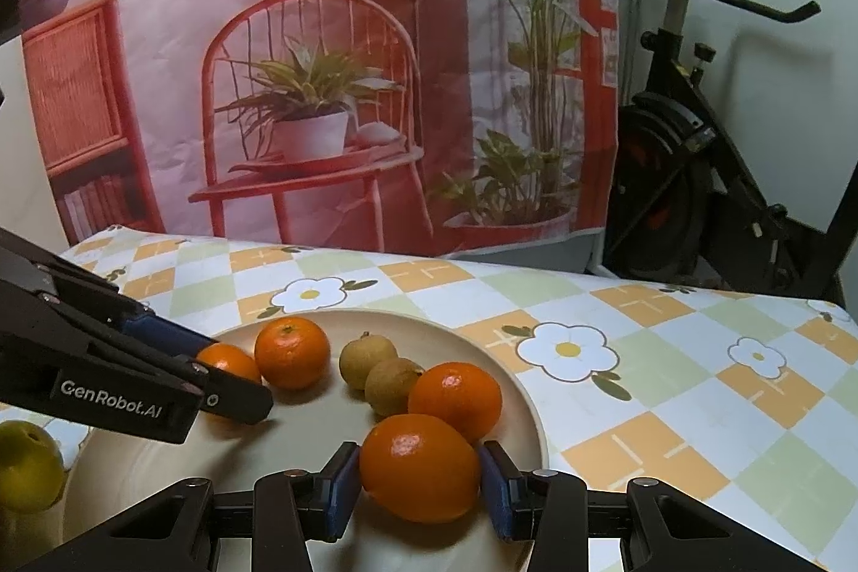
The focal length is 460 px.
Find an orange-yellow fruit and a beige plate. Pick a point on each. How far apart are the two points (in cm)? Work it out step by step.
Orange-yellow fruit: pixel (419, 469), depth ~ 12.5 cm
Beige plate: pixel (118, 472), depth ~ 17.1 cm
Offset across the image ~ 13.8 cm
Depth offset = 17.1 - 12.5 = 4.6 cm
Total distance = sqrt(offset across the image**2 + depth offset**2) = sqrt(13.8**2 + 4.6**2) = 14.5 cm
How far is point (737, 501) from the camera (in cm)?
14.9
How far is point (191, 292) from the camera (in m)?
0.340
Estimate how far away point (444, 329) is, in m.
0.217
